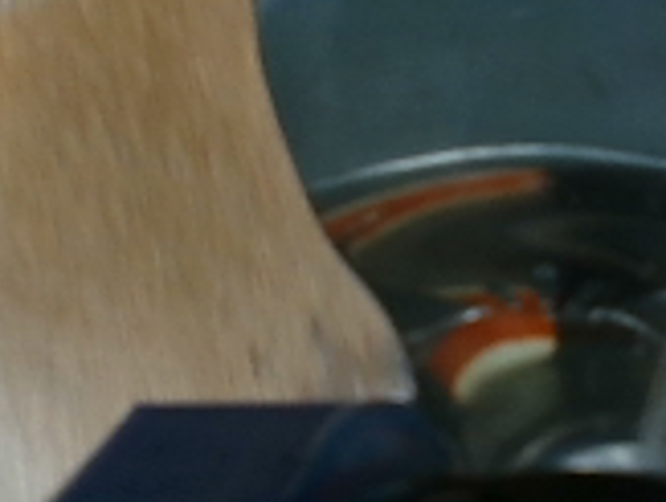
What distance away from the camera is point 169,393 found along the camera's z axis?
249 mm

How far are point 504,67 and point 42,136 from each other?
6.24 inches

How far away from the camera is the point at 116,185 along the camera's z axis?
0.246 m

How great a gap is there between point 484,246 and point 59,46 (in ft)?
0.524

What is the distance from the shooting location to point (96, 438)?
248 mm

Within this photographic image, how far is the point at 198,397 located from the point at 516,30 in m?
0.159

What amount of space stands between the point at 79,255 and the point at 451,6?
155 mm

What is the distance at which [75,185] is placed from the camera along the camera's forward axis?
24.6 cm

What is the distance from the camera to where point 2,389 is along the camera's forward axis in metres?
0.246

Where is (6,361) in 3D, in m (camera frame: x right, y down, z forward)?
(-0.062, 0.021, 0.246)

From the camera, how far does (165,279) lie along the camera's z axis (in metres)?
0.247

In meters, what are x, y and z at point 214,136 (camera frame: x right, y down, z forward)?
(-0.023, -0.022, 0.247)

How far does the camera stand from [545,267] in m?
0.104

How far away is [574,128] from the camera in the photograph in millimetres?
103

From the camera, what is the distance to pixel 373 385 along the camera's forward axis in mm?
251

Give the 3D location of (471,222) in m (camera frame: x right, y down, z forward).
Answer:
(0.012, -0.002, 0.105)

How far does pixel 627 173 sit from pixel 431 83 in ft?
0.060

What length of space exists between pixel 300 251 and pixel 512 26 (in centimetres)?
14.8
